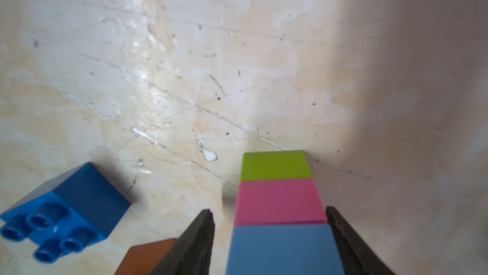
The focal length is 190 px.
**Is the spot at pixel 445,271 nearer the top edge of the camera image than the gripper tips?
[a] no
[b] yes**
a

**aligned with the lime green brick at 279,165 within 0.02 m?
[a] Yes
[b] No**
b

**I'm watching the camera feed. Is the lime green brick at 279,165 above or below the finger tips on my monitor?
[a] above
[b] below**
a

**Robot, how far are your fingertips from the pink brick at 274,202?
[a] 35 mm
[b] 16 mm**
a

